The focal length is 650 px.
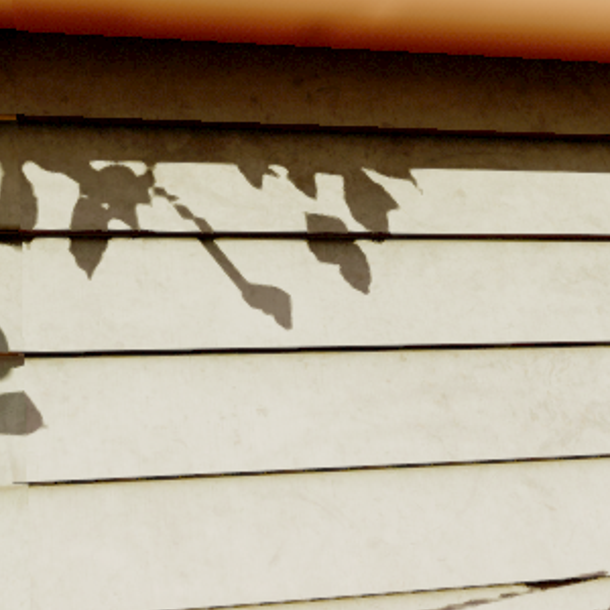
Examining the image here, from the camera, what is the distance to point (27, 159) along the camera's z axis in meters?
1.32

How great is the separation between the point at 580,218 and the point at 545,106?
283 millimetres

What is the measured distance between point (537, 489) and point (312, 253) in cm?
69

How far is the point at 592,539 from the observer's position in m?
1.43

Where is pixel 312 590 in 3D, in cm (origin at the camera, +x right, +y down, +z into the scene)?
(1, 55, 119)

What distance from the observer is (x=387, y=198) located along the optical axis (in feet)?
5.11

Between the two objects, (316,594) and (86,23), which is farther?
(86,23)

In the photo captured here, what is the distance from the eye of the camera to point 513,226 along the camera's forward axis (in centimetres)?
163

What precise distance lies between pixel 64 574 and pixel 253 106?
3.47 ft

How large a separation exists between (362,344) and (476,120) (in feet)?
2.04

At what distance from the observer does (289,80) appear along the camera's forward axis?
158cm

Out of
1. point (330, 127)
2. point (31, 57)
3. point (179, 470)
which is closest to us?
point (179, 470)

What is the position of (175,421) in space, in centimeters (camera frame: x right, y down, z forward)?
(-25, 23, 123)

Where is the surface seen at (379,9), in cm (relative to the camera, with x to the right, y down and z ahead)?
(13, -60, 158)

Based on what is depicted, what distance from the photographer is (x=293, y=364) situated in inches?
53.5

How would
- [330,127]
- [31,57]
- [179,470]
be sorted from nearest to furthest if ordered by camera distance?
[179,470]
[31,57]
[330,127]

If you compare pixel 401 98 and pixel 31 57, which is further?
pixel 401 98

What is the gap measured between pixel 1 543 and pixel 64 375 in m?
0.34

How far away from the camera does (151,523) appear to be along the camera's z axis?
115 centimetres

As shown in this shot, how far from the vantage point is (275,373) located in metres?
1.34

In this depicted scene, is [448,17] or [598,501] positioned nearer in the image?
[598,501]

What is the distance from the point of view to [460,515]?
1359mm

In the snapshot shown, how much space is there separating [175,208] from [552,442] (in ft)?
3.06
